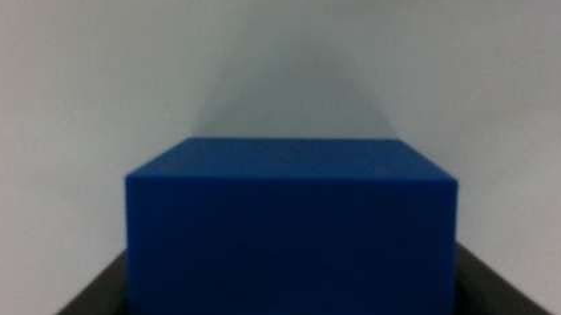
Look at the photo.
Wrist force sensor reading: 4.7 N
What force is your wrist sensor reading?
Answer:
My wrist force sensor reads 4.7 N.
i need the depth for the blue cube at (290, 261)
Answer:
About 0.096 m.
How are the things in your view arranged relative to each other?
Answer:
A blue block is in front of a plain pale grey surface.
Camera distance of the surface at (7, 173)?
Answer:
About 0.142 m.
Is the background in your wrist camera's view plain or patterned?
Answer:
Plain
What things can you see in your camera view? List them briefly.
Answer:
A blue block, a pale grey surface
